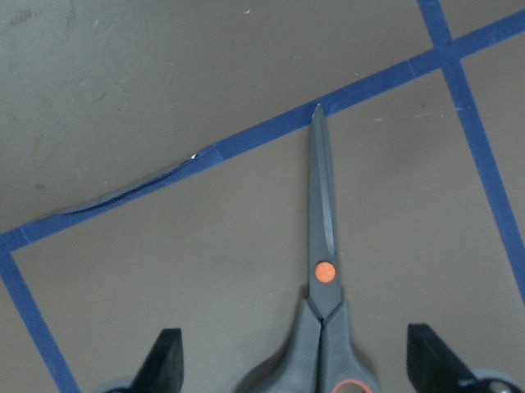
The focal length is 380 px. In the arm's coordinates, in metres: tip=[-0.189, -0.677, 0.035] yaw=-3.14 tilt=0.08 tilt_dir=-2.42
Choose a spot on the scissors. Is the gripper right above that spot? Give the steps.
Scissors: at (321, 269)
Where the gripper would land: (284, 307)
Gap right in the picture ≈ 0.018 m
Gap up in the picture ≈ 0.021 m
Picture right, in the arm's axes = (cos(yaw), sin(yaw)) = (cos(-3.14), sin(-3.14)) = (-1.000, -0.002)
Picture up, in the arm's axes = (-sin(yaw), cos(yaw)) = (0.002, -1.000)
Move = gap right × picture right + gap up × picture up = 0.018 × (-1.000, -0.002) + 0.021 × (0.002, -1.000) = (-0.018, -0.021) m
Goal = tip + move = (-0.189, -0.677) + (-0.018, -0.021) = (-0.207, -0.698) m
Length of the move = √((-0.018)² + (-0.021)²) = 0.028 m
Lined up (within 0.02 m)? 0.028 ≥ 0.02, so no
